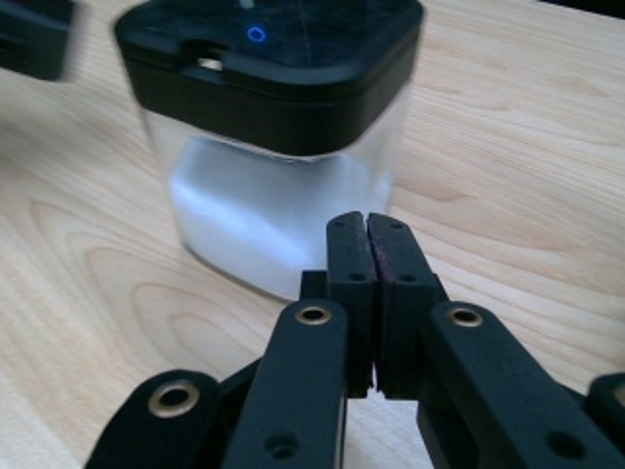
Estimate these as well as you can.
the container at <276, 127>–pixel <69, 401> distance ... 103 millimeters
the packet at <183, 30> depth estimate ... No packet in this image
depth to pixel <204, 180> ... 142 millimeters
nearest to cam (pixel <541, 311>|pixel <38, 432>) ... Pixel <38, 432>
